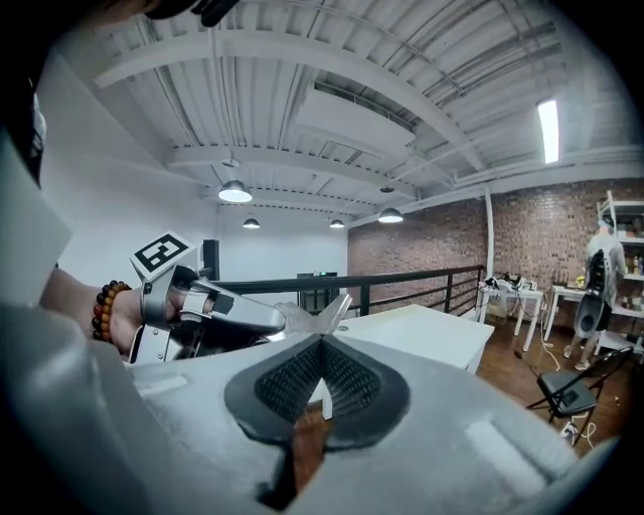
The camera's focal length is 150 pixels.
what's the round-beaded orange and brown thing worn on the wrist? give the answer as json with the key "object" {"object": "beaded bracelet"}
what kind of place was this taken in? it's a big indoor room with a white beamed ceiling, a brick wall and a wood floor.
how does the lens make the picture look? wide fisheye view with dark corners
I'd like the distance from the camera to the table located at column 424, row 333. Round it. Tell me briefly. 66 cm from the camera.
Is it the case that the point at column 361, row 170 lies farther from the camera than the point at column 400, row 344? yes
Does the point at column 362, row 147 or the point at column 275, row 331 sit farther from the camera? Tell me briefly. The point at column 362, row 147 lies farther out.
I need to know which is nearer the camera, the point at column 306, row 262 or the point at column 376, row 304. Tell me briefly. The point at column 376, row 304 is closer.
